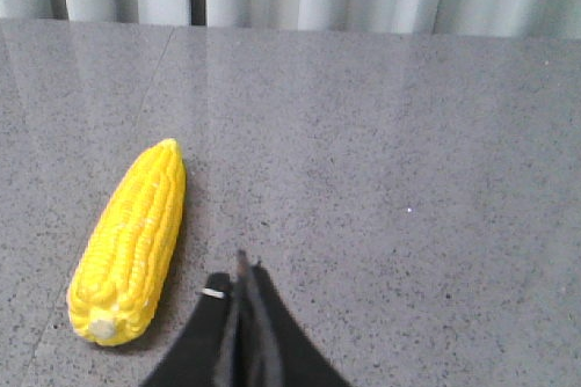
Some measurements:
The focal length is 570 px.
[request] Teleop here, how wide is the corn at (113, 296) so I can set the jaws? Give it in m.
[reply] About 0.047 m.
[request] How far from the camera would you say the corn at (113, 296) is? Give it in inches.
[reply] Maybe 11.6 in.
